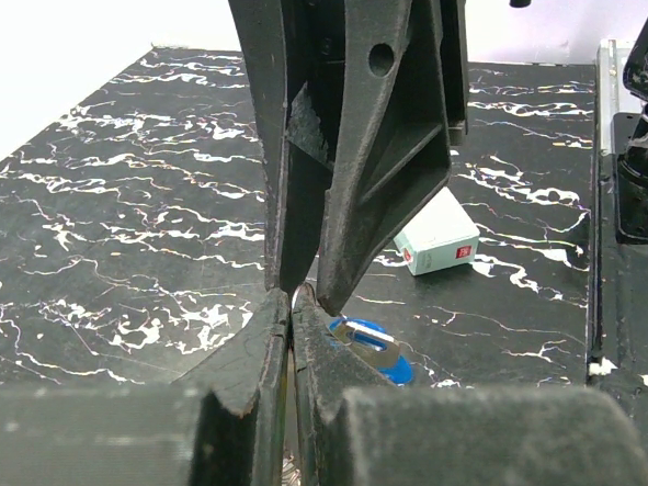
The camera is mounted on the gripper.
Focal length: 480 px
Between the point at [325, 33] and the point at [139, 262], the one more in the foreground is the point at [325, 33].
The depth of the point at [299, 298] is 5 inches.
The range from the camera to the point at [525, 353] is 13 inches.
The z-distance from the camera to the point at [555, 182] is 18 inches.
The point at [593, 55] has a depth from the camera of 26 inches.
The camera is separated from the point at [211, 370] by 3 inches.
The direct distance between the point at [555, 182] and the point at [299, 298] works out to 16 inches.
